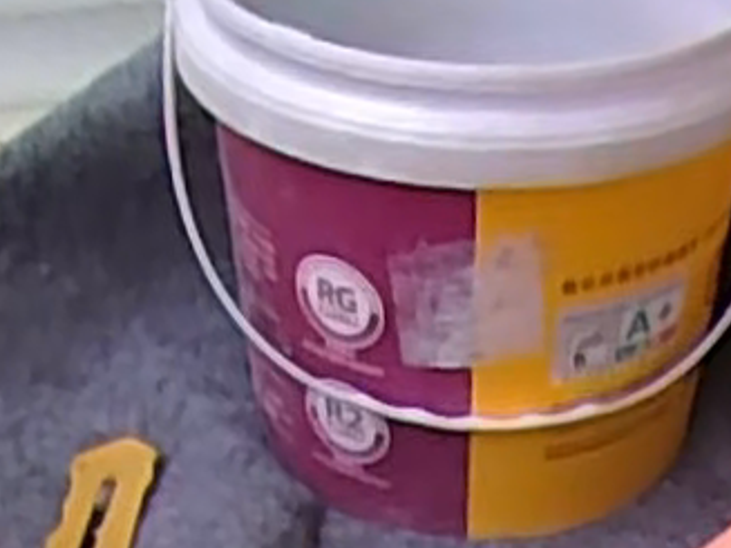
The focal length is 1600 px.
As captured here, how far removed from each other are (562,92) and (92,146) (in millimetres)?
249

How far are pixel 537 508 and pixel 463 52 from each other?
0.637ft

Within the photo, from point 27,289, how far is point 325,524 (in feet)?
0.561

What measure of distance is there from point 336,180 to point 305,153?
12mm

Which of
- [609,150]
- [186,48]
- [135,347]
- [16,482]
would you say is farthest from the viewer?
[135,347]

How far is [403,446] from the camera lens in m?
0.544

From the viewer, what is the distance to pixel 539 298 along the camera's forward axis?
0.501m

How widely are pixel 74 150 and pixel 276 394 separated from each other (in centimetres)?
13.9

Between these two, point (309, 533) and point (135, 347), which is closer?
point (309, 533)

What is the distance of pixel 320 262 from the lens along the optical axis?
51.6 cm

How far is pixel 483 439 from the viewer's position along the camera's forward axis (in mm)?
539

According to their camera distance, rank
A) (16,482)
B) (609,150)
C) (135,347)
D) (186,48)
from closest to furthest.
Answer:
(609,150)
(186,48)
(16,482)
(135,347)

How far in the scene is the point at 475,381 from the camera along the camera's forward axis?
0.511 meters

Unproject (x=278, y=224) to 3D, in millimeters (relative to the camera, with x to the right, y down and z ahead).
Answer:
(-28, -16, 523)

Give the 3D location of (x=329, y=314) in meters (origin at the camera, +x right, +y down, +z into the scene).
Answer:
(-0.011, 0.013, 0.526)

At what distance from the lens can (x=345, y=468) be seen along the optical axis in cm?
56.1

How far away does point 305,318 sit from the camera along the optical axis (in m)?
0.537

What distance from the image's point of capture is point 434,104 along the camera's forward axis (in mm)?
462

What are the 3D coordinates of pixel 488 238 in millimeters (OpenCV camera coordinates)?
(37, -11, 485)

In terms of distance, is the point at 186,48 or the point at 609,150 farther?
the point at 186,48

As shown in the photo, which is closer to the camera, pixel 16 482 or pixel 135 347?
pixel 16 482

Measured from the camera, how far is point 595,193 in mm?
476

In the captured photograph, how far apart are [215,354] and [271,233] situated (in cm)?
12.9
